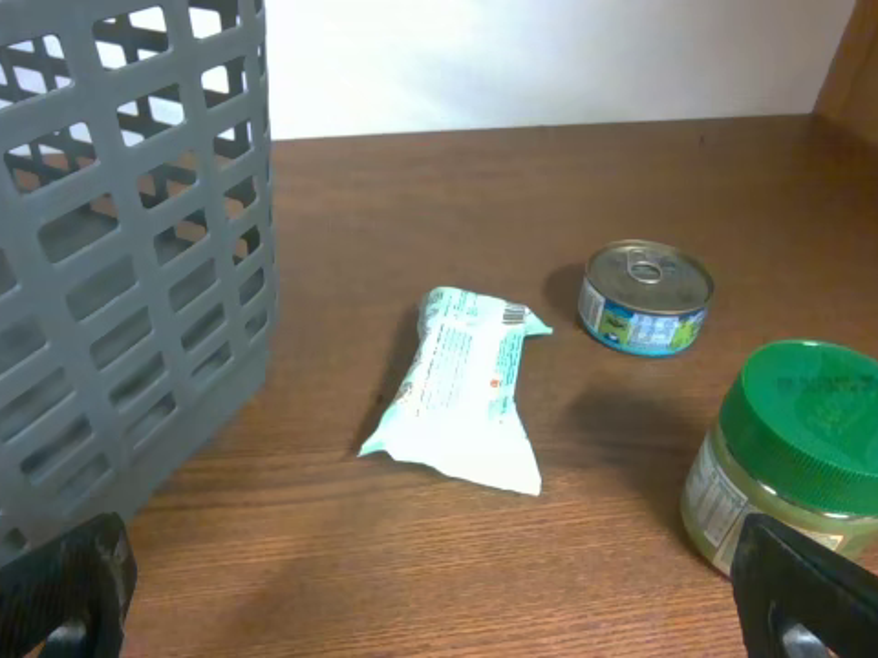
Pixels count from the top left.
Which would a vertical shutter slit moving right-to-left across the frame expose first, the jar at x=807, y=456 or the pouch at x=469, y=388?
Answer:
The jar.
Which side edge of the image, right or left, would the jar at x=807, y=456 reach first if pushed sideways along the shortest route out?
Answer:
Right.
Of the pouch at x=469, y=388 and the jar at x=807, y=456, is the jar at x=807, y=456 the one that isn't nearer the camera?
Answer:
No.
